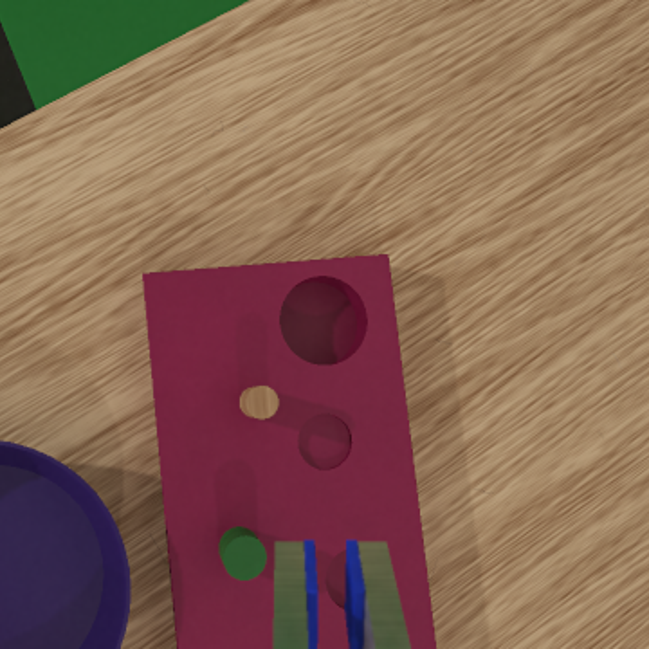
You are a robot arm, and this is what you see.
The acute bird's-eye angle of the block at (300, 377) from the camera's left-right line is 83°.
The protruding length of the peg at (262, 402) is 2.2 cm.
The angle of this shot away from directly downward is 14°.
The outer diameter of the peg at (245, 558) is 1.6 cm.
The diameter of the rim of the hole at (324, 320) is 3.8 cm.
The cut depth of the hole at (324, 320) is 1.7 cm.
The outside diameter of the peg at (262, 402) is 1.3 cm.
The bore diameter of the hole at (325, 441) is 2.3 cm.
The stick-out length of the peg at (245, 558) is 2.0 cm.
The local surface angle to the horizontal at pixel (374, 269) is 0°.
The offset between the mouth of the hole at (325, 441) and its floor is 0.3 cm.
